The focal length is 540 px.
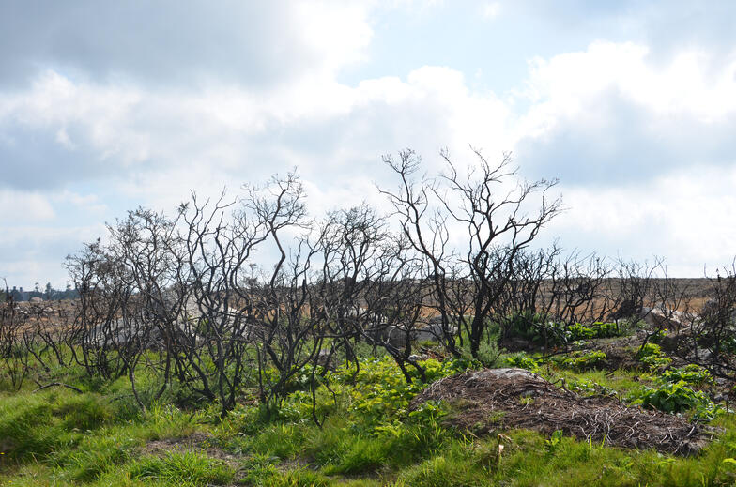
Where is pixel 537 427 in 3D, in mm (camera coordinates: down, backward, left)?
(1750, -5105, -1611)

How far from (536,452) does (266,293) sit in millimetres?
7116

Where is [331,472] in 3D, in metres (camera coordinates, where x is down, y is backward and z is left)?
(2.29, -5.38, 0.36)

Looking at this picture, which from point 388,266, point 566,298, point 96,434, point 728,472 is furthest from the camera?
point 566,298

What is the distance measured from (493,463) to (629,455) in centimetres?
112

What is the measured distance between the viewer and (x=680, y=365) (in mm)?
8695

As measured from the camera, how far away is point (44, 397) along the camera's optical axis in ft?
28.4

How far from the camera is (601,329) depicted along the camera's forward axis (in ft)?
43.1

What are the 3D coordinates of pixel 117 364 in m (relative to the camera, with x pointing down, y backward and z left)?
(2.42, -10.73, 5.00)

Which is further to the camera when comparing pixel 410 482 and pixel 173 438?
pixel 173 438

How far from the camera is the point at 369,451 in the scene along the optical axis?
5453 millimetres

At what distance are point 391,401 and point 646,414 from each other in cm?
274

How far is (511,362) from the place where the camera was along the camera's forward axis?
836cm

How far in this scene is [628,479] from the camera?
414 centimetres

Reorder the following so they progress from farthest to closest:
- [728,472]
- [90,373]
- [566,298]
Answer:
1. [566,298]
2. [90,373]
3. [728,472]

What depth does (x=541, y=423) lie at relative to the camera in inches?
204

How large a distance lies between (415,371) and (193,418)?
3.09 meters

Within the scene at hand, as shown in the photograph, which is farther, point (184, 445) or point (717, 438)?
point (184, 445)

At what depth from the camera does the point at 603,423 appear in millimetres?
5016

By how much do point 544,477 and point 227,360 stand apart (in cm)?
615

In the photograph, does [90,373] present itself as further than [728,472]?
Yes

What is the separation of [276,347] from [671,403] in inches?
274

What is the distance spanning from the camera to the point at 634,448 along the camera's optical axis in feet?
15.2
